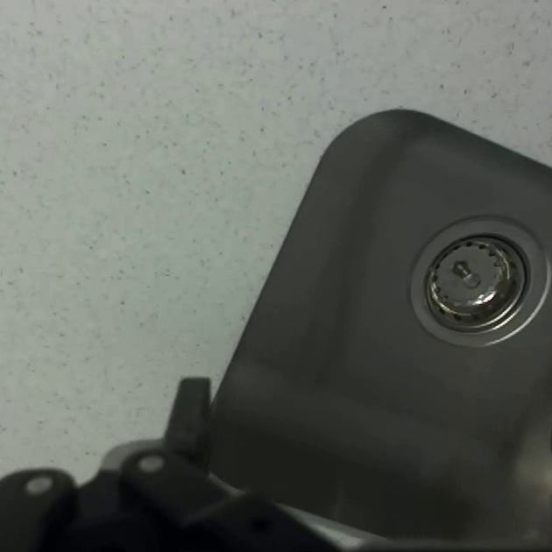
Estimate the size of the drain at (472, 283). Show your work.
True size: about 8.5 cm
Edge pixels: (426, 283), (524, 283)
Size in the image = 524 - 426 = 98 px
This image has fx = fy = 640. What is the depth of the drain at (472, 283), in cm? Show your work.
Distance from the camera = focal length * true size / size in the image = 640 * 8.5 / 98 = 55.5 cm
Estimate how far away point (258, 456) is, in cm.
52.2
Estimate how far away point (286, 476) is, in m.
0.514
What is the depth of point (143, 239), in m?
0.362
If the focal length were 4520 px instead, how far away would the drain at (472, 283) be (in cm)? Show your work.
Distance from the camera = focal length * true size / size in the image = 4520 * 8.5 / 98 = 392.0 cm
